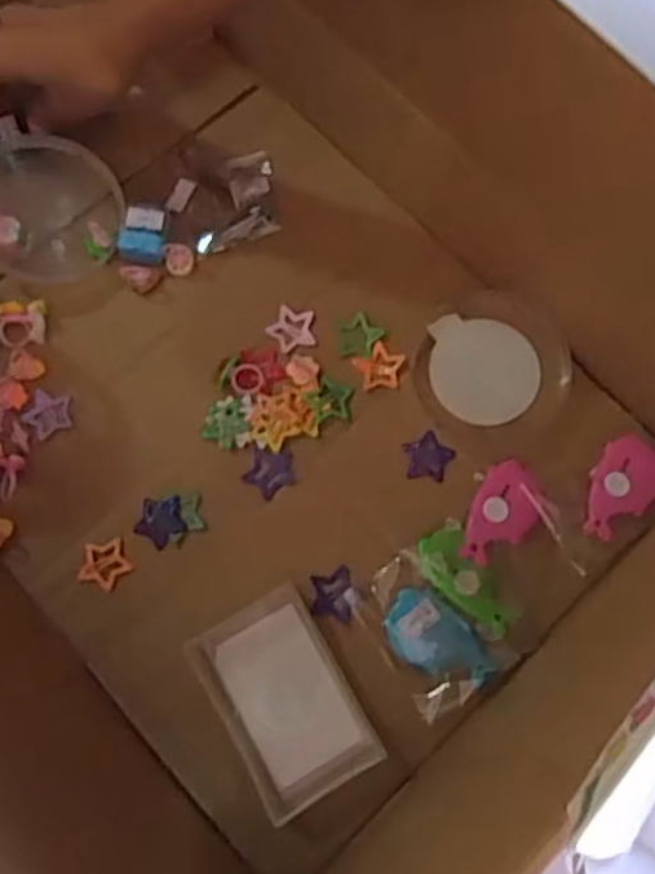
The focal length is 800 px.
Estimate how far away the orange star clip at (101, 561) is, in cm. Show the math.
Edges: (78, 569), (133, 569)
Real size across the line of sight ≈ 3.0 cm
Size in the image = 133 − 78 = 55 px
Distance from the camera = focal length × real size / size in the image = 800 × 3.0 / 55 = 43.6 cm
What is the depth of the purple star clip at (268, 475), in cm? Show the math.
Edges: (241, 477), (296, 476)
Real size across the line of sight ≈ 3.1 cm
Size in the image = √((296 − 241)² + (477 − 476)²) = 55 px
Distance from the camera = focal length × real size / size in the image = 800 × 3.1 / 55 = 45.1 cm
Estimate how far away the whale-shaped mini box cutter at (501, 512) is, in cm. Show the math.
Edges: (486, 471), (486, 561)
Real size across the line of sight ≈ 4.9 cm
Size in the image = 561 − 471 = 90 px
Distance from the camera = focal length × real size / size in the image = 800 × 4.9 / 90 = 43.6 cm
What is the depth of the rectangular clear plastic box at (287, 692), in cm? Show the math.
Edges: (234, 615), (333, 792)
Real size across the line of sight ≈ 10.4 cm
Size in the image = √((333 − 234)² + (792 − 615)²) = 203 px
Distance from the camera = focal length × real size / size in the image = 800 × 10.4 / 203 = 41.0 cm
